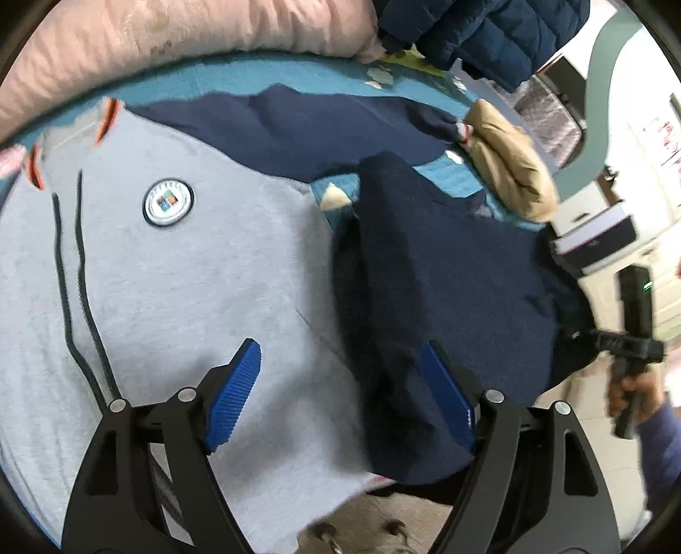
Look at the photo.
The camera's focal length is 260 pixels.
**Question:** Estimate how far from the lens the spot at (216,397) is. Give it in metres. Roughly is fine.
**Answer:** 0.07 metres

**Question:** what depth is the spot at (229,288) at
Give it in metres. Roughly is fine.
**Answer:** 0.18 metres

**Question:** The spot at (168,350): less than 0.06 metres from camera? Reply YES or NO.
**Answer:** NO

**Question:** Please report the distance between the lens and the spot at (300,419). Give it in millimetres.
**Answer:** 160 millimetres

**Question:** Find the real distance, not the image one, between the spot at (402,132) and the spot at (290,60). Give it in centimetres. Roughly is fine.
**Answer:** 25 centimetres

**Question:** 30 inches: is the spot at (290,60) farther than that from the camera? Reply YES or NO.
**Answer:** NO

